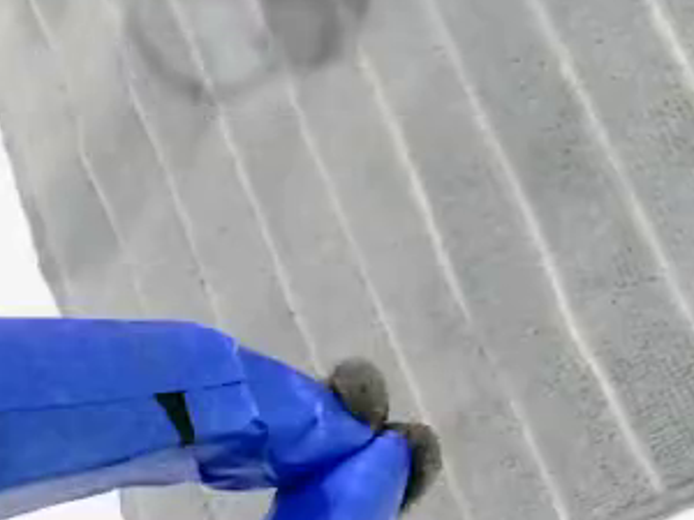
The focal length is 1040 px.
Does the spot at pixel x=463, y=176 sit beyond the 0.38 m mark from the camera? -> Nope
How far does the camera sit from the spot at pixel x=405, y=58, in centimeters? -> 28 cm
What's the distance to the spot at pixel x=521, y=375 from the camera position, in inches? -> 10 in
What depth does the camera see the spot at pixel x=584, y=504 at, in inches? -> 9 in
